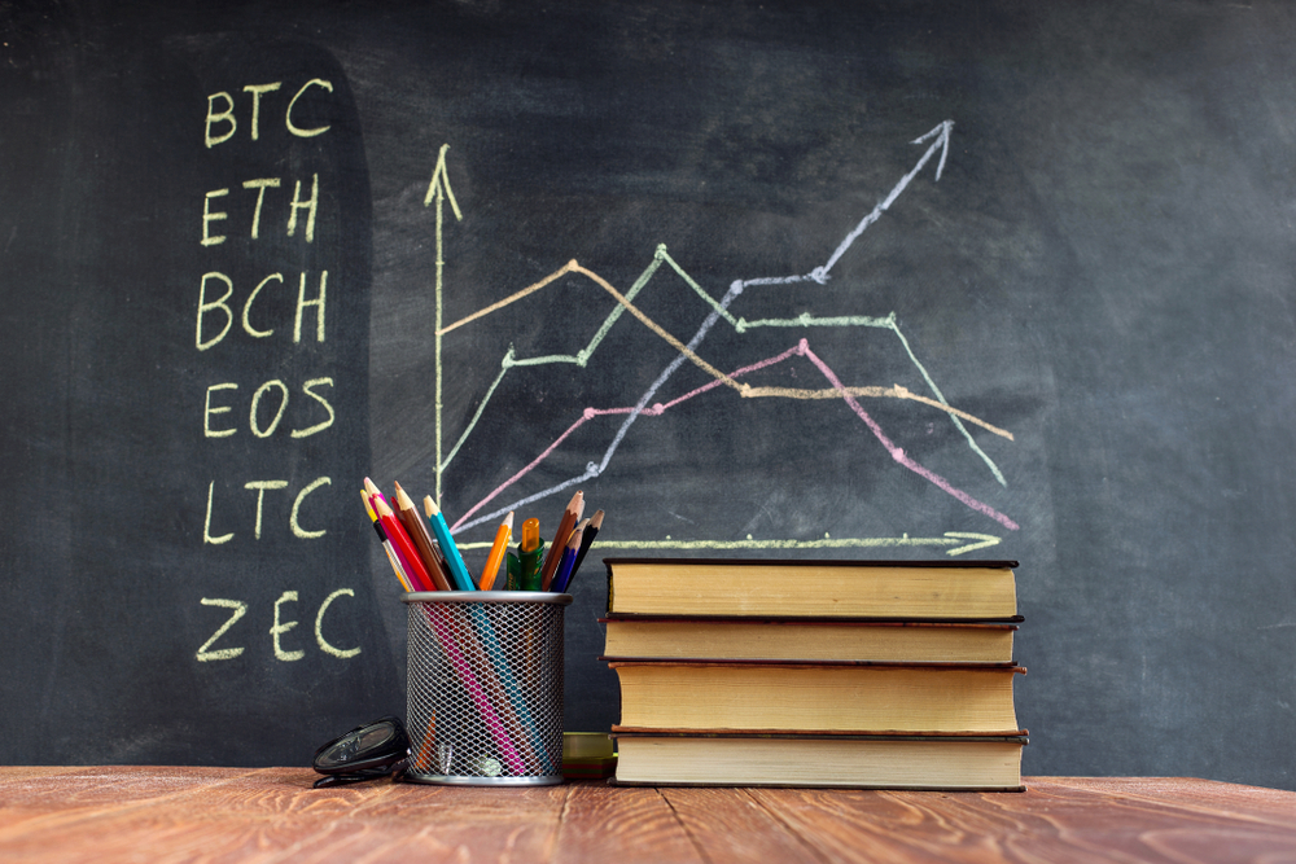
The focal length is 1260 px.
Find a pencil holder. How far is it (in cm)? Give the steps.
Pixel: (485, 687)
Opposite edges: (485, 591), (485, 785)
Span in pixels = 785 − 591 = 194 px
Actual span ≈ 9.8 cm
Distance = focal length × actual span ÷ span in pixels = 1260 × 9.8 ÷ 194 = 63.6 cm
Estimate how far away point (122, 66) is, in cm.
83.9
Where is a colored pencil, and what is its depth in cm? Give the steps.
Pixel: (420, 539)
Opposite edges: (395, 485), (445, 590)
Span in pixels = √((445 − 395)² + (590 − 485)²) = 116 px
Actual span ≈ 6.0 cm
Distance = focal length × actual span ÷ span in pixels = 1260 × 6.0 ÷ 116 = 65.2 cm
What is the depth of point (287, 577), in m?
0.784
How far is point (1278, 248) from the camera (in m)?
0.833
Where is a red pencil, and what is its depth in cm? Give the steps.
Pixel: (402, 545)
Opposite edges: (375, 495), (428, 590)
Span in pixels = √((428 − 375)² + (590 − 495)²) = 109 px
Actual span ≈ 5.6 cm
Distance = focal length × actual span ÷ span in pixels = 1260 × 5.6 ÷ 109 = 64.7 cm
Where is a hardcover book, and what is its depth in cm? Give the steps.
Pixel: (810, 590)
Opposite edges: (608, 586), (1012, 590)
Span in pixels = √((1012 − 608)² + (590 − 586)²) = 404 px
Actual span ≈ 20.2 cm
Distance = focal length × actual span ÷ span in pixels = 1260 × 20.2 ÷ 404 = 63.0 cm
